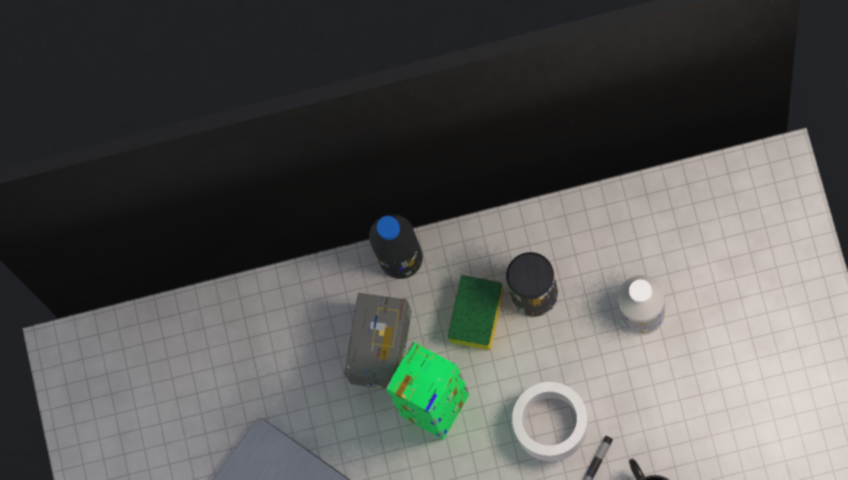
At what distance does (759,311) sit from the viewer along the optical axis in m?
4.057

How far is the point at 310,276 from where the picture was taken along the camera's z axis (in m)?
4.130

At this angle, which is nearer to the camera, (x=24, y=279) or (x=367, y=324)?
(x=367, y=324)

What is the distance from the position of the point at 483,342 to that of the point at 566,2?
40.95 inches

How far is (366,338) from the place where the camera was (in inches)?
158.40

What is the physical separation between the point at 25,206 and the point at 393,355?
54.4cm

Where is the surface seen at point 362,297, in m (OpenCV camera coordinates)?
(-0.086, 0.080, 4.038)

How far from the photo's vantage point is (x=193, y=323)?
4.130 meters

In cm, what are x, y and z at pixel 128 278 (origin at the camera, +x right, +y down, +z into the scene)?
(-45.0, 5.9, 441.9)

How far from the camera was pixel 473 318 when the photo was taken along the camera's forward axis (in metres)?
4.053

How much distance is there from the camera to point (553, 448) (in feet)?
13.086

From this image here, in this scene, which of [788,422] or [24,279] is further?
[24,279]

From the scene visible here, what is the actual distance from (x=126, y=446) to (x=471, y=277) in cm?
54.2

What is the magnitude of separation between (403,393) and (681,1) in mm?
636

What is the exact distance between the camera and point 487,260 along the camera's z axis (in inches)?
161.88

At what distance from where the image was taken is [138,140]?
3.835m

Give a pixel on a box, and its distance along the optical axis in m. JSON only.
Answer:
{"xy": [428, 390], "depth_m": 3.866}
